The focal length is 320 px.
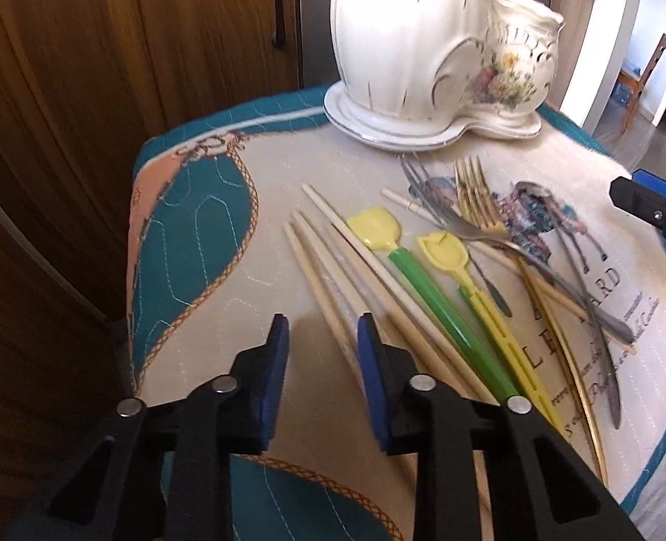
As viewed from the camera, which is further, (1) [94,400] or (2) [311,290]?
(1) [94,400]

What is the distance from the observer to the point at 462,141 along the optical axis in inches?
8.31

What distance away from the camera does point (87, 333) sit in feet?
1.52

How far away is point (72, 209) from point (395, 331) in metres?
0.44

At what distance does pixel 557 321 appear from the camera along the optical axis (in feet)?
0.45

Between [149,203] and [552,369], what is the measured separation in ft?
0.80

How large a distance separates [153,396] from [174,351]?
2.3 centimetres

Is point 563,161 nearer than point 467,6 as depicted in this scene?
No

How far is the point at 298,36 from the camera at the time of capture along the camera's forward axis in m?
0.32

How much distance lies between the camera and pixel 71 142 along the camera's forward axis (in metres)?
0.26

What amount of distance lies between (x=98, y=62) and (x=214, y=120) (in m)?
0.19

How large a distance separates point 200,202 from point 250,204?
0.03 metres

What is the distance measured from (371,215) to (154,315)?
12.2 cm

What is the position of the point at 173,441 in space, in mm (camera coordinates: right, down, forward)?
(-39, 44, 65)

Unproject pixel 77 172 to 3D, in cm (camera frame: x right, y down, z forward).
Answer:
(-32.6, -11.8, 29.4)

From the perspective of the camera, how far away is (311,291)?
14.5 centimetres

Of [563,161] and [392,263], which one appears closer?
[392,263]

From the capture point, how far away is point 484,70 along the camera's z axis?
14.5 centimetres

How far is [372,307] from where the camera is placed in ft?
0.46

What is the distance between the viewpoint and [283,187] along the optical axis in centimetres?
17.7

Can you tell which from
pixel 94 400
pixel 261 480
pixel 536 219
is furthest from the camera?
pixel 94 400

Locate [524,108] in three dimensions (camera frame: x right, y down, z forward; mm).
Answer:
(138, -111, 174)

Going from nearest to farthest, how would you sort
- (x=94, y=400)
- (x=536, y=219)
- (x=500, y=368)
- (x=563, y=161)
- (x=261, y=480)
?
1. (x=261, y=480)
2. (x=500, y=368)
3. (x=536, y=219)
4. (x=563, y=161)
5. (x=94, y=400)
